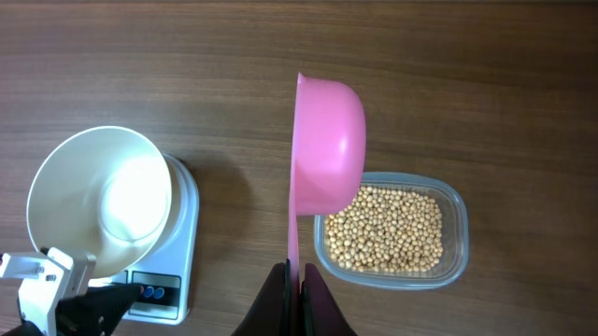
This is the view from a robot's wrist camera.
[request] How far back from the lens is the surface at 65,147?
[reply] 13.6 inches
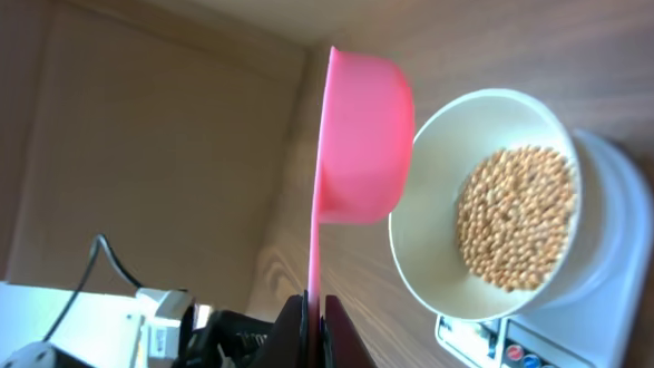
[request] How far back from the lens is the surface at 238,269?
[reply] 40.3 inches
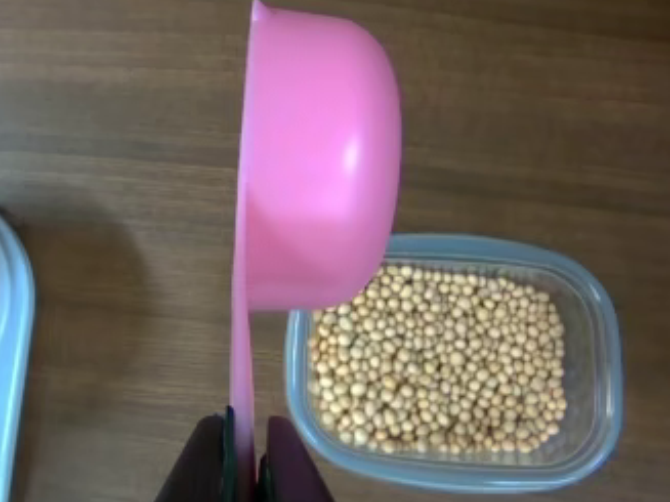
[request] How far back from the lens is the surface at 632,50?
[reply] 17.8 inches
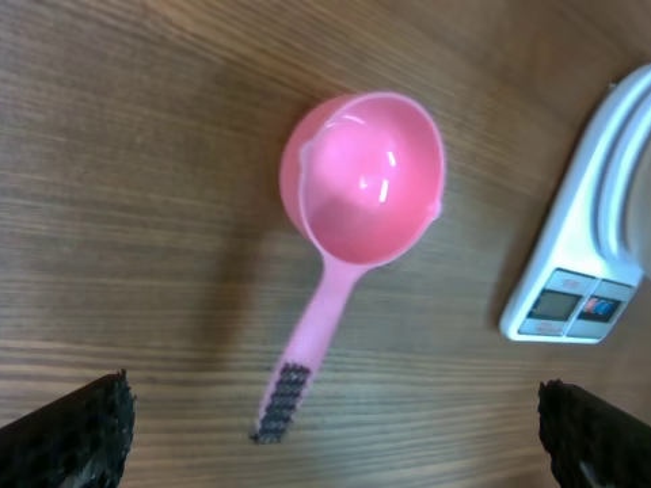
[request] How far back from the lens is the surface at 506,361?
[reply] 13.4 inches
